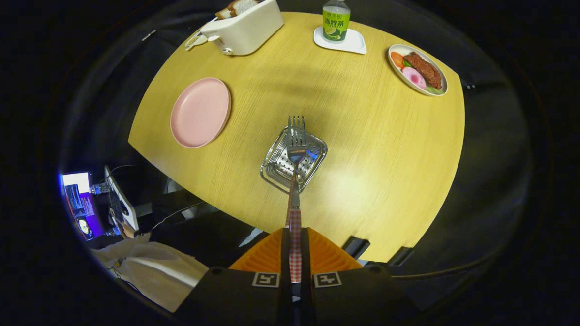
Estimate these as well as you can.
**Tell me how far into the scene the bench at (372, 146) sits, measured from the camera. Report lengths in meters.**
Approximately 0.301 m.

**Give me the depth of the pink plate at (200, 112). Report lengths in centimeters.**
Depth: 36.0 cm.

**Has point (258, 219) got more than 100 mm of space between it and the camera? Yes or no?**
yes

